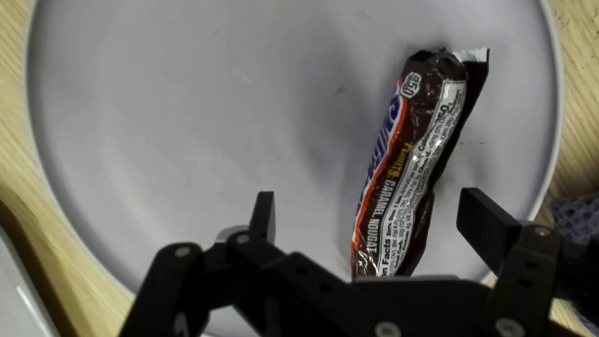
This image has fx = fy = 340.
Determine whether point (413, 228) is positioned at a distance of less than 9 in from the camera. yes
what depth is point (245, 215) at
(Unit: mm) About 201 mm.
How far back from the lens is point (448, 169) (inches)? Estimated at 7.0 in.
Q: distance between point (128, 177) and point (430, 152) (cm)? That's roughly 16.7 cm.
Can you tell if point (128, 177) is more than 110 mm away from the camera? yes
